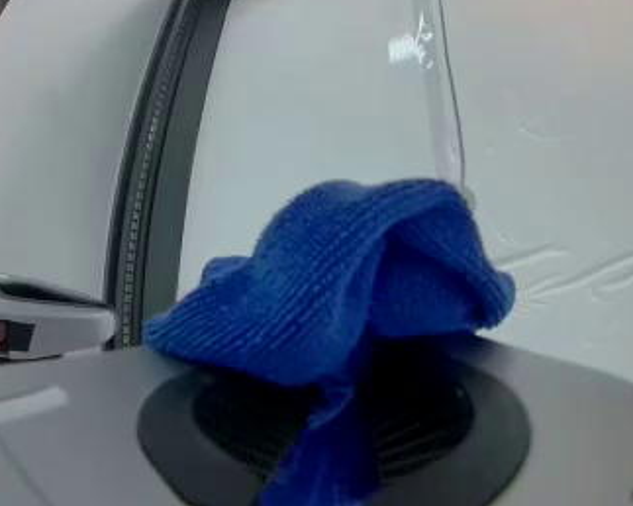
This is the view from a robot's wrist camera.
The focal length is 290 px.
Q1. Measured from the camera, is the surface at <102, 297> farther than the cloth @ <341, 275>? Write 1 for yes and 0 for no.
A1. 1

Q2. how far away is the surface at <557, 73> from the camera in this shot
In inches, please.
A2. 6.2 inches from the camera.

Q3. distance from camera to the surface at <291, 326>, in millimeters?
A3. 70 millimeters, roughly.

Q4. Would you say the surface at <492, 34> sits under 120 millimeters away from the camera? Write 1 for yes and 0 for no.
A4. 0

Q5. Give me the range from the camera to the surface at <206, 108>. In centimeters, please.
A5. 46.2 centimeters, roughly.

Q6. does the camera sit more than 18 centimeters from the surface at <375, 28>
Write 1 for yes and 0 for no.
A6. 1

